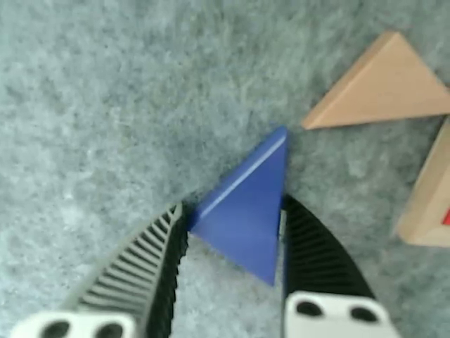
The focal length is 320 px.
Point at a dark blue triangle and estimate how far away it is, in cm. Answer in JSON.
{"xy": [246, 204], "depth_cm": 11.0}
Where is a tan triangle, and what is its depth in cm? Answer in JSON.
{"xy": [383, 84], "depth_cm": 9.1}
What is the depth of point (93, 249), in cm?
13.3
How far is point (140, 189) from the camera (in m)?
0.118
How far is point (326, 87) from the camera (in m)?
0.096
